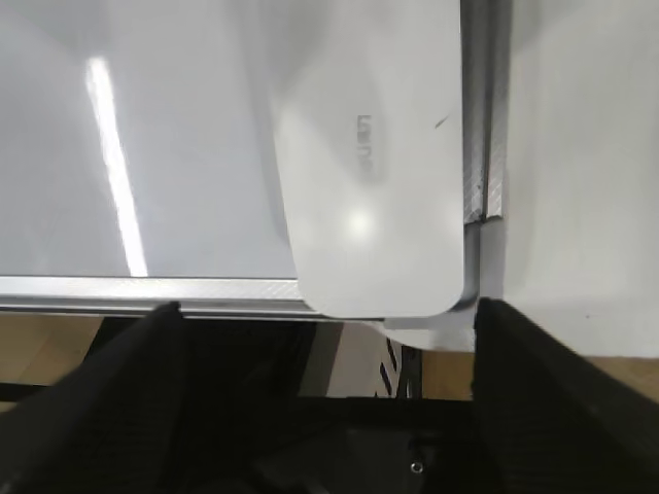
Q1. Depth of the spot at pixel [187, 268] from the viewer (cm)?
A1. 24.1 cm

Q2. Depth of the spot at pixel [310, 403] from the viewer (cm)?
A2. 28.5 cm

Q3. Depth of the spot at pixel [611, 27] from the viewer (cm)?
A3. 18.1 cm

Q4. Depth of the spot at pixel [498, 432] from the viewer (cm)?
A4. 10.6 cm

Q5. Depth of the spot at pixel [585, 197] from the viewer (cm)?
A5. 20.6 cm

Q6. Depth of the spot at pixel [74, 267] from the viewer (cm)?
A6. 25.1 cm

